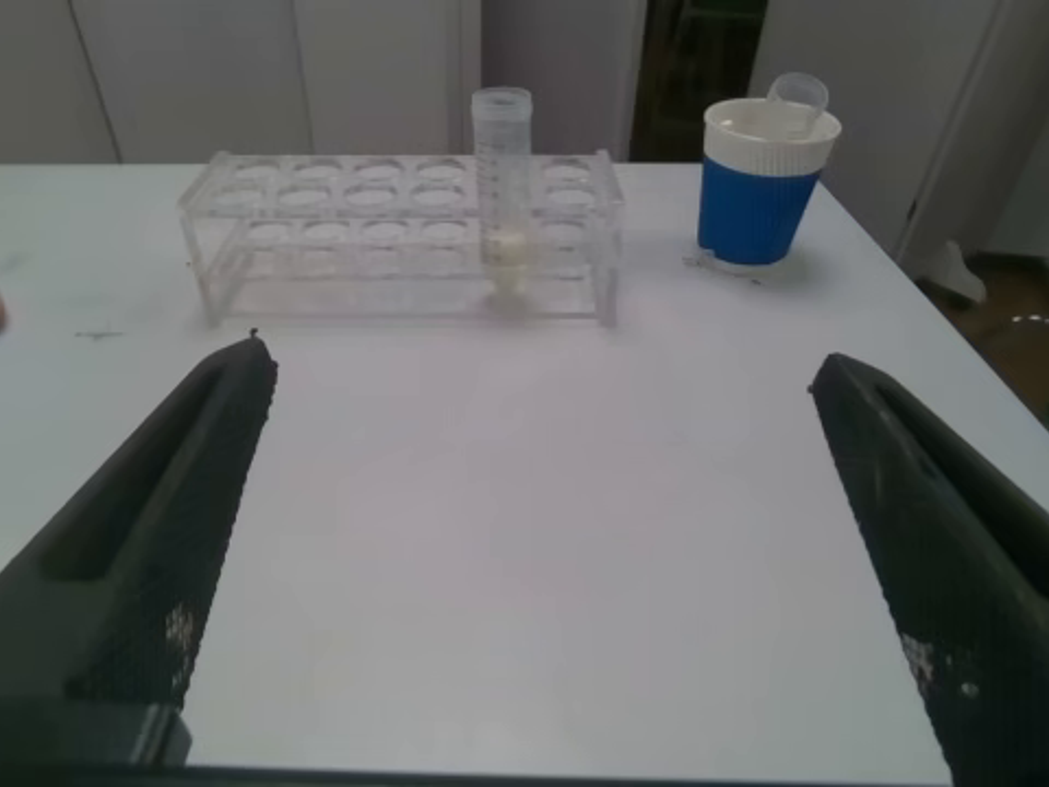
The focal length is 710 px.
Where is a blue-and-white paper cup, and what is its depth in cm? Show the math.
Location: (768, 138)
Edges: (764, 266), (773, 100)
Span in pixels = sqrt((773 - 764)^2 + (266 - 100)^2) = 166 px
Physical span ≈ 10.1 cm
Depth = focal length * physical span / span in pixels = 710 * 10.1 / 166 = 43.2 cm
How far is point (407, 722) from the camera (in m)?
0.233
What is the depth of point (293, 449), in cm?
33.3
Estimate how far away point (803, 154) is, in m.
0.399
